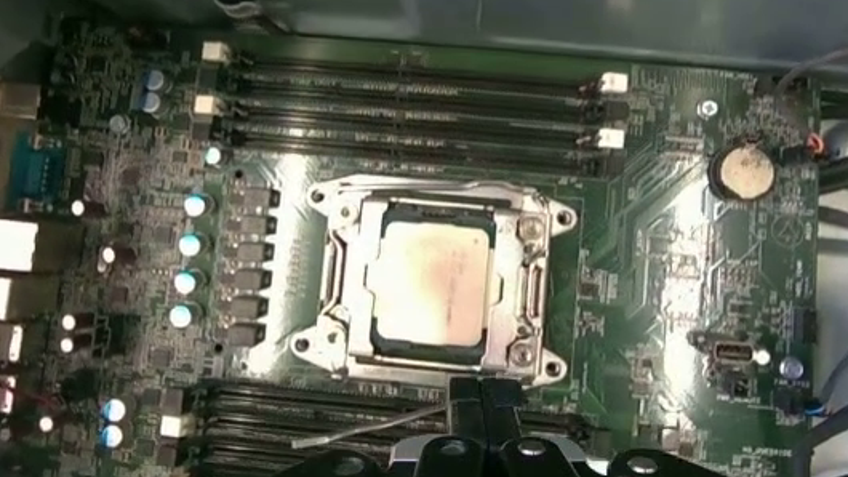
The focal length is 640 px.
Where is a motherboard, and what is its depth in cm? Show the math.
Location: (325, 226)
Endpoints: (60, 280), (813, 280)
Span in the image = 813 - 60 = 753 px
True span ≈ 29.1 cm
Depth = focal length · true span / span in the image = 640 · 29.1 / 753 = 24.7 cm
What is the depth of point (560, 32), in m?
0.234
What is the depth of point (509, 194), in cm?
24.3
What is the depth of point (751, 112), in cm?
24.7
